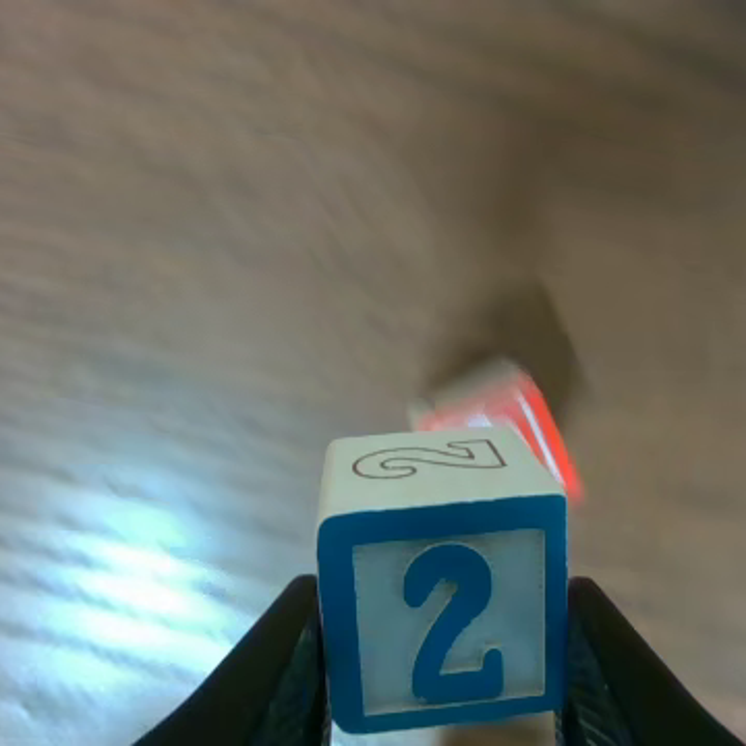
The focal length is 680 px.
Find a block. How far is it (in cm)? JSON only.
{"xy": [442, 537], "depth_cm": 7.9}
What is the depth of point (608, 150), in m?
0.178
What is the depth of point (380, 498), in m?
0.081
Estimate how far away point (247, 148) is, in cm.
17.1
